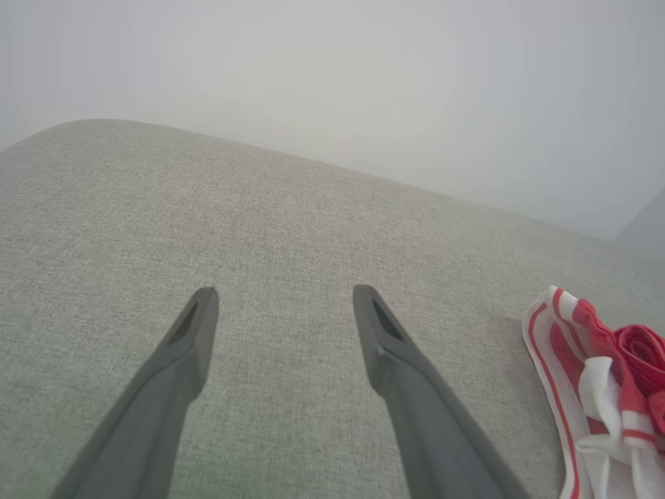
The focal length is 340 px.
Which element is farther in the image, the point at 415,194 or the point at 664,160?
the point at 664,160

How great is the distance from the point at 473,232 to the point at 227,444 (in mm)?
298

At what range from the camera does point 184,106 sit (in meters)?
0.565

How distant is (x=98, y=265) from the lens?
0.200 metres

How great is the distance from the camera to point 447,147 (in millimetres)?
622

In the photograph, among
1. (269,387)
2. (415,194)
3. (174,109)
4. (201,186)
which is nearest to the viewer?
(269,387)

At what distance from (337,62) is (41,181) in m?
0.445

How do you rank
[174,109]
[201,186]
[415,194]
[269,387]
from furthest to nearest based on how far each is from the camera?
[174,109] > [415,194] > [201,186] > [269,387]

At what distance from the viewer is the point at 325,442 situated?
0.545ft

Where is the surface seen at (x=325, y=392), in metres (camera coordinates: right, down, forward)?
(-0.004, 0.076, 0.182)

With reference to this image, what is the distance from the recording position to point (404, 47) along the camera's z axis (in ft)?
1.705

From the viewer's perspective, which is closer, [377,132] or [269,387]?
[269,387]

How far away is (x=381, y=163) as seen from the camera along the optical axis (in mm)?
640

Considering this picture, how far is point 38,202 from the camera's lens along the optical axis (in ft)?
0.769

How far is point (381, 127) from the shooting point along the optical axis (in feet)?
1.962

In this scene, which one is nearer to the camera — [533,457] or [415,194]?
[533,457]

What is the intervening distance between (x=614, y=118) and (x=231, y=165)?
2.091 feet

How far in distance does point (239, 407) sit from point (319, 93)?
0.521m

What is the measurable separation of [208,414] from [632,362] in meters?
0.214

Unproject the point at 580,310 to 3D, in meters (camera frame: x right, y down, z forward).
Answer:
(0.142, 0.035, 0.209)

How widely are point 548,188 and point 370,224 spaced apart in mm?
527

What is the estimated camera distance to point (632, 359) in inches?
7.24

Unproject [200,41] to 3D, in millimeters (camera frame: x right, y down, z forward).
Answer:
(-207, -332, 502)
